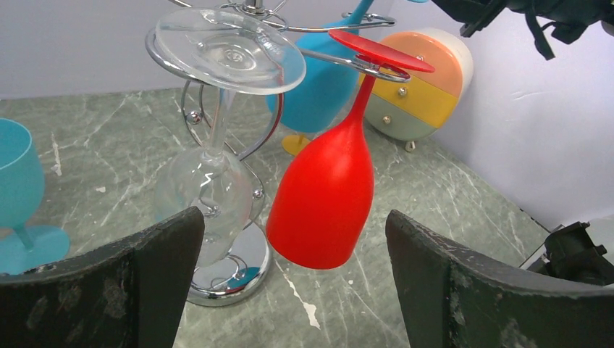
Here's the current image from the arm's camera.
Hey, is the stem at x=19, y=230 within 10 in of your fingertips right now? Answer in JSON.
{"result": false}
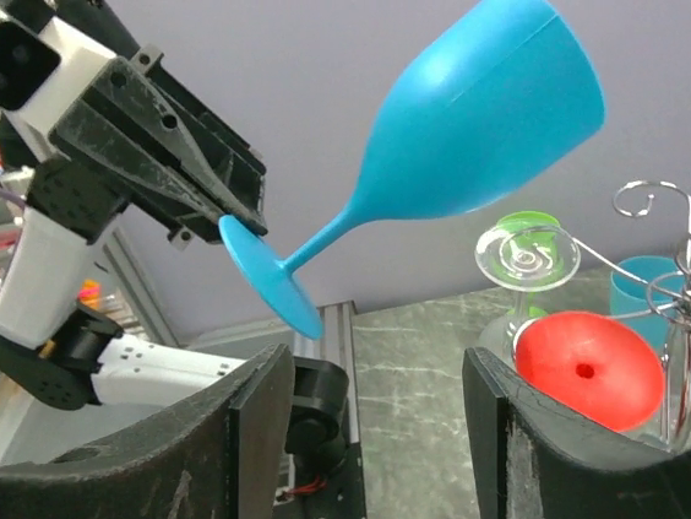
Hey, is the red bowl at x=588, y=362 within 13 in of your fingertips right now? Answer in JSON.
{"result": true}
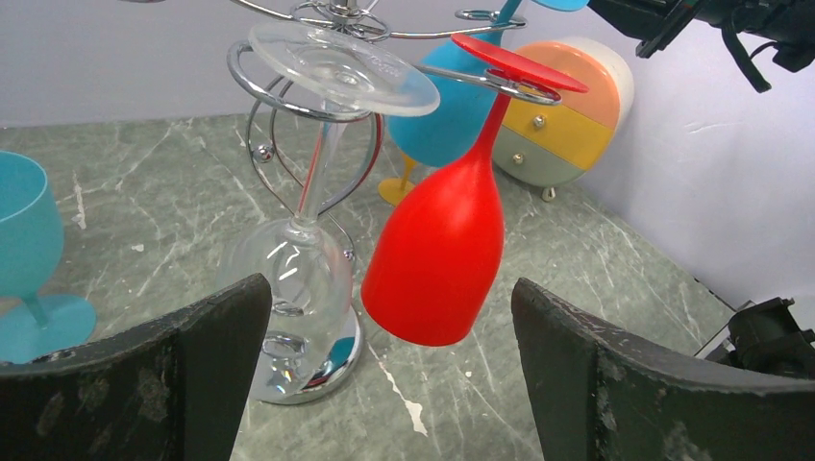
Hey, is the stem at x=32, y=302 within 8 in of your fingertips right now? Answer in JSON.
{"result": false}
